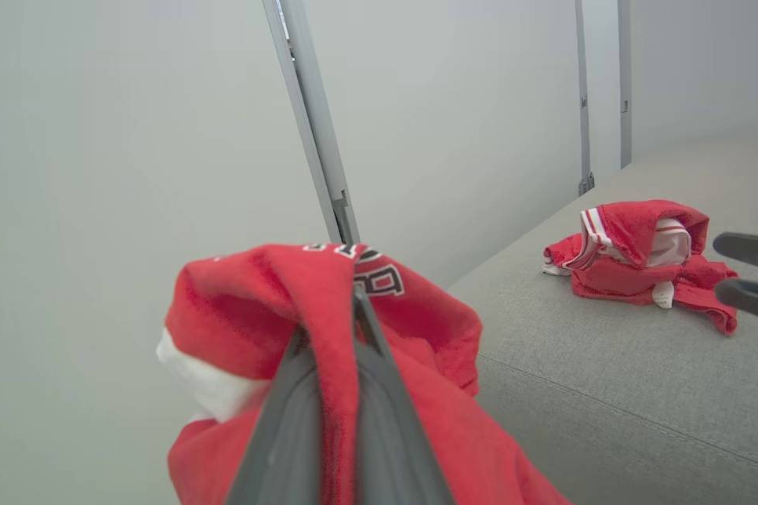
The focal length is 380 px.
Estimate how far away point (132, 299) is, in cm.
56.8
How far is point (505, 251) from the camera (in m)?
0.68
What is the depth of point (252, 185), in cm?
65.5
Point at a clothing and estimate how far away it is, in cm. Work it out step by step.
Location: (634, 261)
Endpoints: (636, 304), (663, 200)
Apparent size = sqrt((663 - 636)^2 + (304 - 200)^2) = 107 px
Real size ≈ 11.6 cm
Distance = focal length * real size / apparent size = 380 * 11.6 / 107 = 41.2 cm
